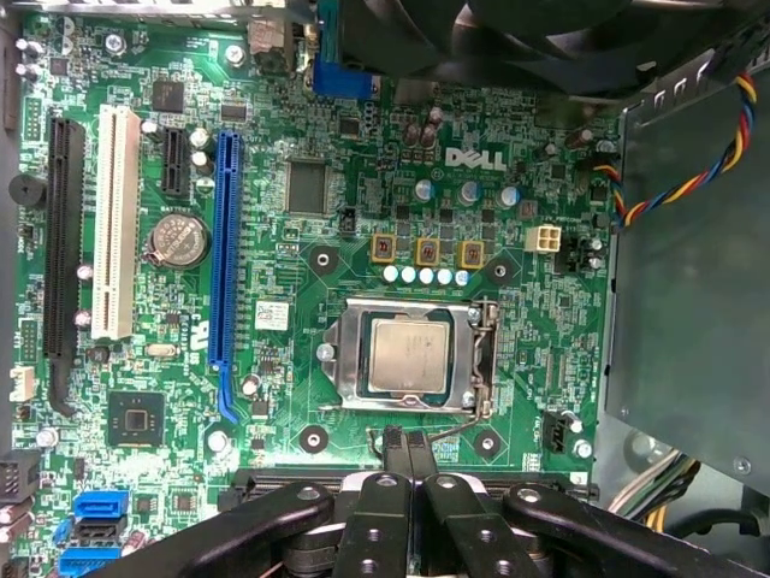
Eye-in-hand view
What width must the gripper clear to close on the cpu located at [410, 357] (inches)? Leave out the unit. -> 1.3
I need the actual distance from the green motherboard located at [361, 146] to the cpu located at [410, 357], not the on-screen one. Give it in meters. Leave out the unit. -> 0.089
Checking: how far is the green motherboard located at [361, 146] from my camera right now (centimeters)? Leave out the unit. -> 19.7
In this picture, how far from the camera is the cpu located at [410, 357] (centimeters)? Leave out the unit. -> 19.7
